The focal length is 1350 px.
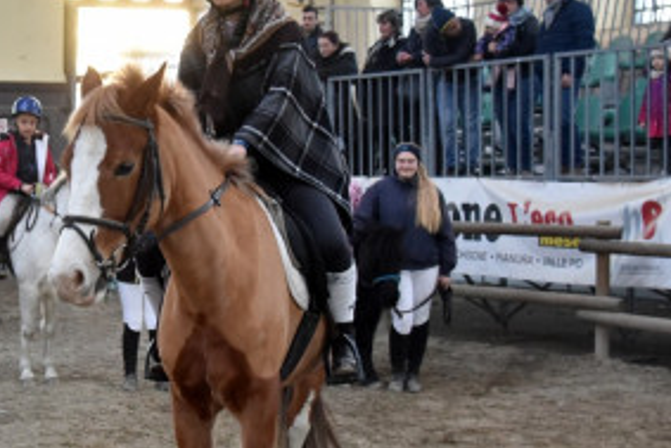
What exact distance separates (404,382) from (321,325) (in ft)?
16.2

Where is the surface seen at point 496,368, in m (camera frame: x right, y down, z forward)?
(1.33, 1.20, 11.50)

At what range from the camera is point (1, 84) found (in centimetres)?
1932

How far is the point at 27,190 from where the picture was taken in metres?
10.6

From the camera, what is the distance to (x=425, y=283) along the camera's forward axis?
1045cm

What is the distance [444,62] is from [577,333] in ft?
10.2

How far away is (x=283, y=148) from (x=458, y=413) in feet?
14.7

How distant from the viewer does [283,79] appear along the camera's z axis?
210 inches

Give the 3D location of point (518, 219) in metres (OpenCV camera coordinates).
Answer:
(1.60, -0.05, 12.24)

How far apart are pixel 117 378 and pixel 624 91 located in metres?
4.94

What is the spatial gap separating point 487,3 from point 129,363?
9.03 m

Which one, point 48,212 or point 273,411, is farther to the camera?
point 48,212

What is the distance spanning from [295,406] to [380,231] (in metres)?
4.77

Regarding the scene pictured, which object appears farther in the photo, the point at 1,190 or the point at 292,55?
the point at 1,190

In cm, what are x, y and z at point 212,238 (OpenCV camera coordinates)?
(-43, 5, 469)

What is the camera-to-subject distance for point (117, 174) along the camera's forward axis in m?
4.36

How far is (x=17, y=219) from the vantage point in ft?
34.7

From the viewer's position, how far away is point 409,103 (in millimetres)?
13300

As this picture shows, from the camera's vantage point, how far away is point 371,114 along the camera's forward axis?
1385cm

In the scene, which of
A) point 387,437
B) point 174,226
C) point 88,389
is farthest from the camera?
point 88,389

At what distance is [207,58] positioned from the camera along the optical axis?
551 cm

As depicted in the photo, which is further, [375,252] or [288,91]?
[375,252]

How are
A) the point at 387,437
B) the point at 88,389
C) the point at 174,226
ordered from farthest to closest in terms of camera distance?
the point at 88,389 > the point at 387,437 > the point at 174,226
